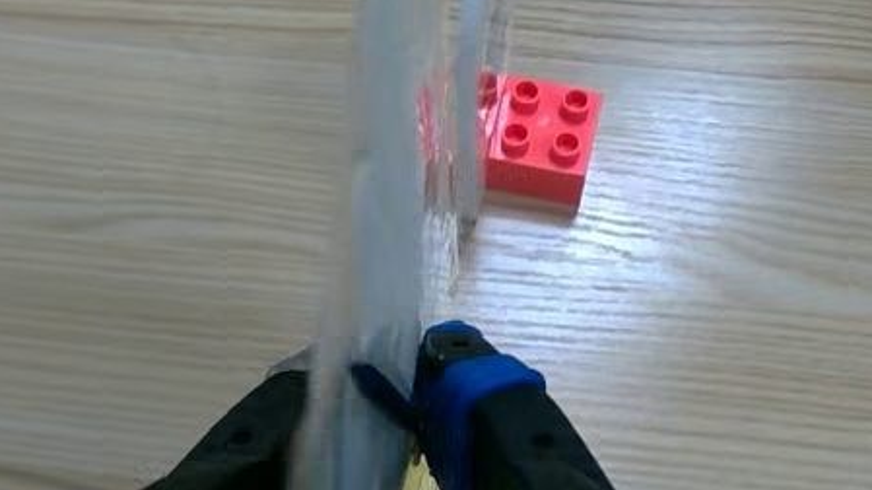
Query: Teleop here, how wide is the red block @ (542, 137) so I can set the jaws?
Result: 3 centimetres
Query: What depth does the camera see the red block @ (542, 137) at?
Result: 24 centimetres
